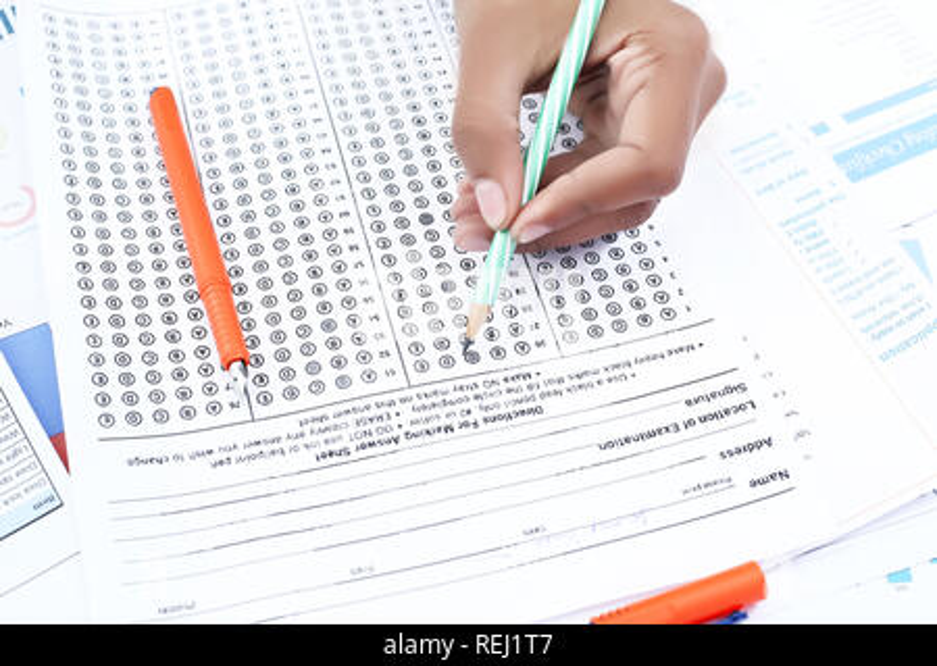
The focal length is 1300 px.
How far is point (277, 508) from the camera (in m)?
0.451
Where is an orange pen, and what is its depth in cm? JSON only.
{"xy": [200, 242], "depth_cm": 49.2}
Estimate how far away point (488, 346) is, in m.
0.485
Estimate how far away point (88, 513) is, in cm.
44.8
